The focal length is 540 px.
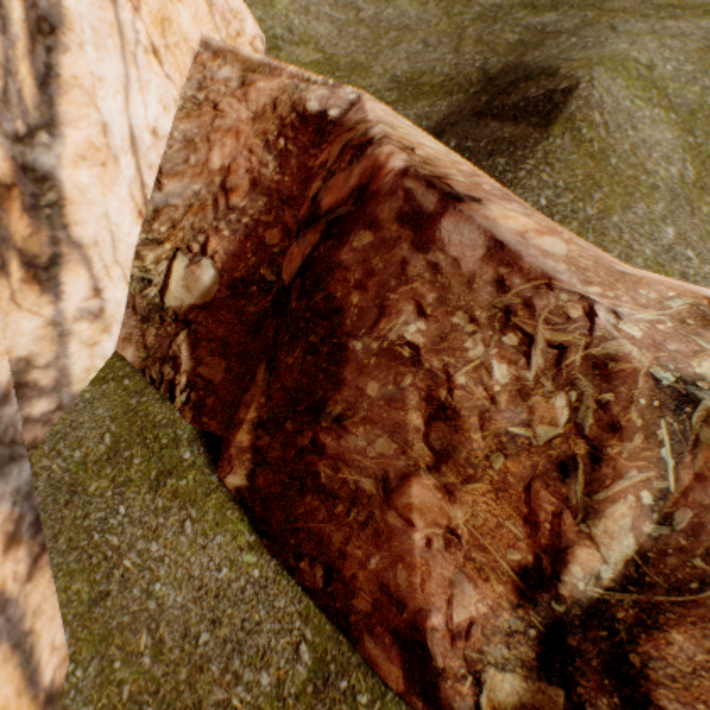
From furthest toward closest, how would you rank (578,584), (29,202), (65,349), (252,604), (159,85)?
(159,85) > (65,349) > (29,202) > (252,604) > (578,584)

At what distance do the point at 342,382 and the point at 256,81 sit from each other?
5.82m

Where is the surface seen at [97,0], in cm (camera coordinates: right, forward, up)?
(-321, 634, 440)

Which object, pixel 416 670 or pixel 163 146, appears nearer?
pixel 416 670

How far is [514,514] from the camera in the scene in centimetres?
394

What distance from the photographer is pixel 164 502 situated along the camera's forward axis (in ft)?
16.3

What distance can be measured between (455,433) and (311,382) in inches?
53.3

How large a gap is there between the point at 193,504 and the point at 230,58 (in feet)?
23.4

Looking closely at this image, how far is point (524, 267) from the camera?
445 centimetres

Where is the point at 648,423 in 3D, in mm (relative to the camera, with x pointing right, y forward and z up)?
(1996, 3961, -467)

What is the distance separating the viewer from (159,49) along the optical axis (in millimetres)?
7610

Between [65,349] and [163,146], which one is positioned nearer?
[65,349]

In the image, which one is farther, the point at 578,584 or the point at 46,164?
the point at 46,164

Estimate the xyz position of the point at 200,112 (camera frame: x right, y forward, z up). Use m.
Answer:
(-2.39, 7.99, 3.71)

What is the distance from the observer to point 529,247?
4.60 m

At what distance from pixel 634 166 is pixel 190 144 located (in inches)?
233

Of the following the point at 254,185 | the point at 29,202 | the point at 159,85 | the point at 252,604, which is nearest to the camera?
the point at 252,604

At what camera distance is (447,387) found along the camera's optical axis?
14.1ft

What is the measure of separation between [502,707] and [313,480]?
200cm

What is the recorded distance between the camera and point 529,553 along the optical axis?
3.85 meters

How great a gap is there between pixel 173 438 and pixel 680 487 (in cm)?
433

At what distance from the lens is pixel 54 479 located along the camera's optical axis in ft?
17.3

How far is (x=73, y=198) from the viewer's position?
5.93 metres
